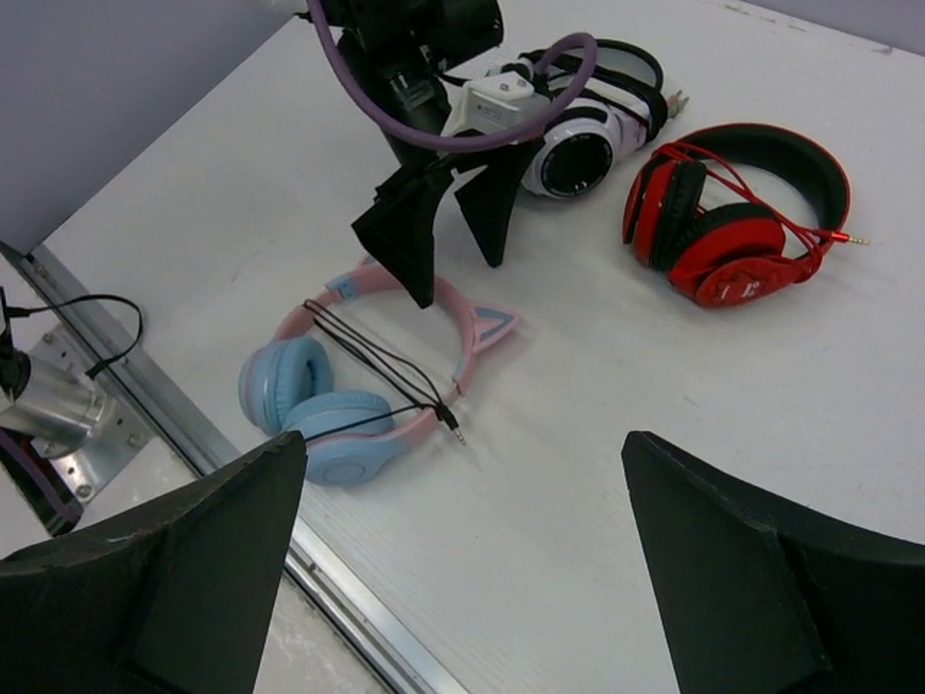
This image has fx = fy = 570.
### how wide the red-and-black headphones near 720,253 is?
0.184 meters.

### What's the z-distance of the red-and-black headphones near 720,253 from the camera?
0.410 meters.

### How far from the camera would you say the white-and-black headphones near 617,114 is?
0.490 meters.

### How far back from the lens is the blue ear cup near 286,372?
0.446 meters.

